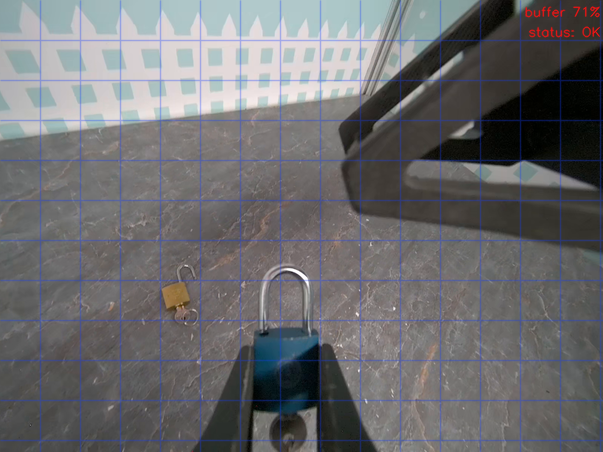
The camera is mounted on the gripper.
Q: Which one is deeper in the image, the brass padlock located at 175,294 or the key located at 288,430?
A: The more distant is the brass padlock.
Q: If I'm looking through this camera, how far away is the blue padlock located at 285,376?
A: 9.0 cm, roughly.
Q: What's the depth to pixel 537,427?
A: I'd estimate 29.1 cm.
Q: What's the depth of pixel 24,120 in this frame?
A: It's 38.7 cm away.
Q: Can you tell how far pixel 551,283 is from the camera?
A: Approximately 43.2 cm.
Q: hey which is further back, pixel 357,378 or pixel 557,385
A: Pixel 557,385 lies farther out.
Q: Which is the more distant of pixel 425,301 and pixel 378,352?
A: I'd go with pixel 425,301.
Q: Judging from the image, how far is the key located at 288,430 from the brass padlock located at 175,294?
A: roughly 22.7 cm
